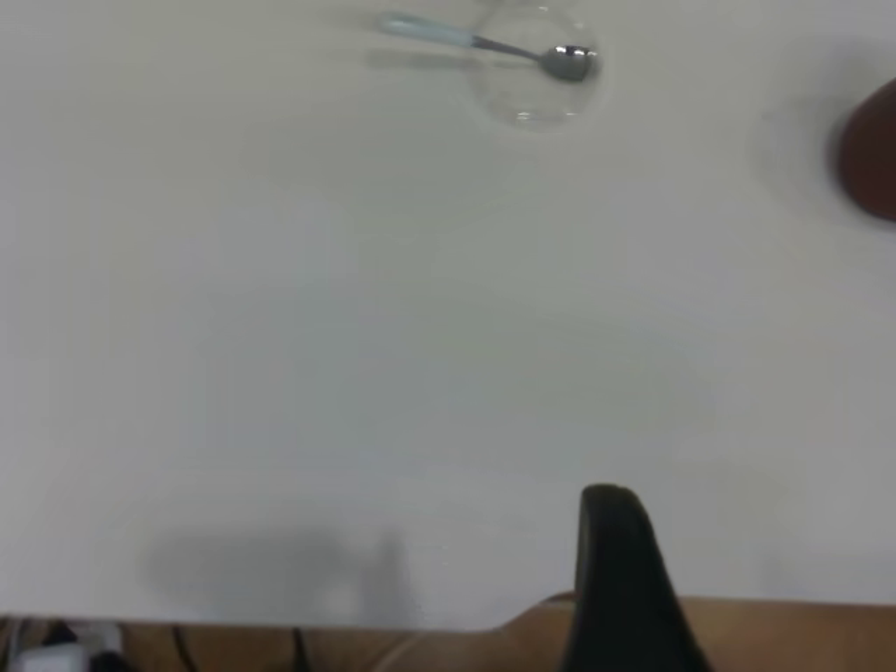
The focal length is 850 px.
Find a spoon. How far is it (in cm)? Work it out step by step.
Position in the image: (570, 63)
Edges: (379, 27), (595, 68)
Size in the image = √((595 - 379)² + (68 - 27)²) = 220 px
Physical size ≈ 13.8 cm
Depth = focal length · physical size / size in the image = 850 · 13.8 / 220 = 53.3 cm
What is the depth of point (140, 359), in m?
0.467
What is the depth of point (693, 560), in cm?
48.5
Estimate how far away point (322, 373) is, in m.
0.480
